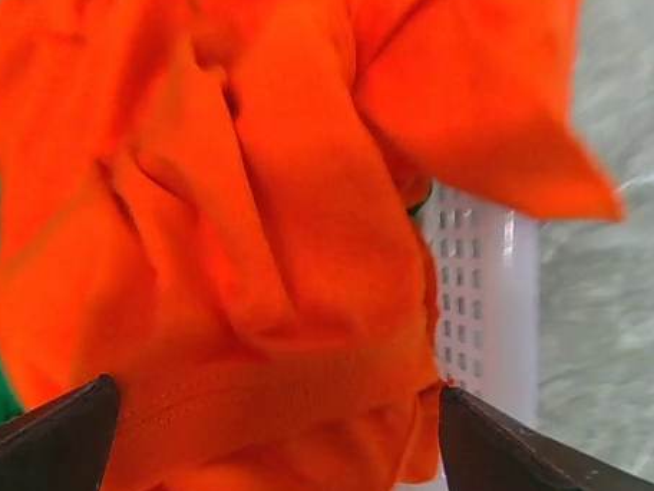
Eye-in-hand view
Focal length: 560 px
you're the gripper. is the orange cloth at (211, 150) less than 92 millimetres from your fingertips?
Yes.

